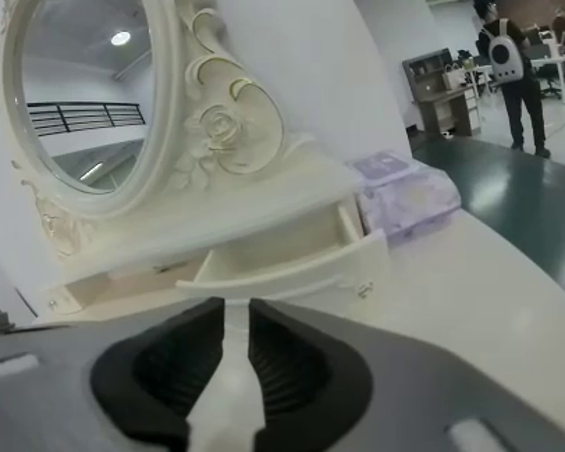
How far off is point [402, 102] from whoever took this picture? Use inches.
Estimated at 113 in.
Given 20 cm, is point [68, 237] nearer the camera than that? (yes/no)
no
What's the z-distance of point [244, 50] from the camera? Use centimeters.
24 cm from the camera.
